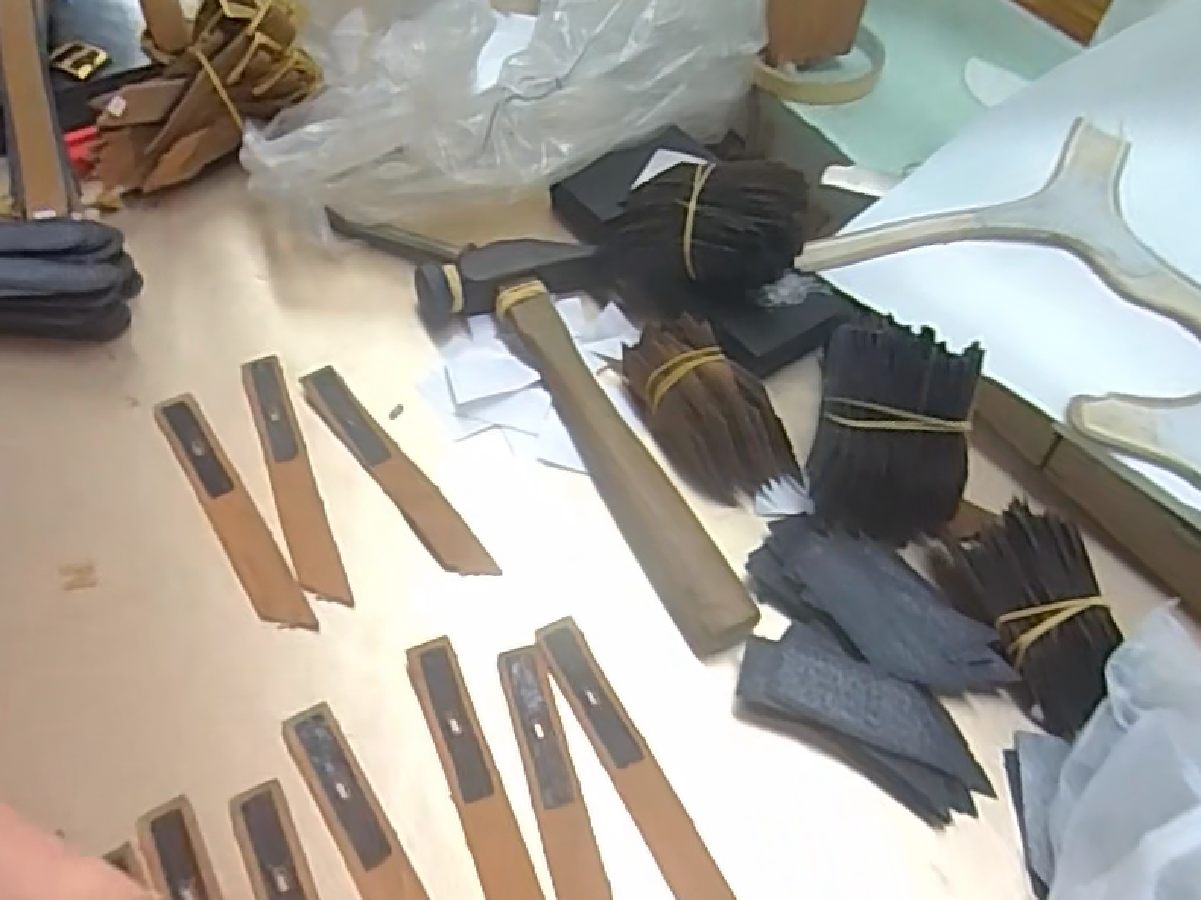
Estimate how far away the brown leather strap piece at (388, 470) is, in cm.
37.7
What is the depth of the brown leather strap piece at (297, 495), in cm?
37.5
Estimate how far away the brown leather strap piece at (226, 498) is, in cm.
36.4
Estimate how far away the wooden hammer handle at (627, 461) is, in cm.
37.9
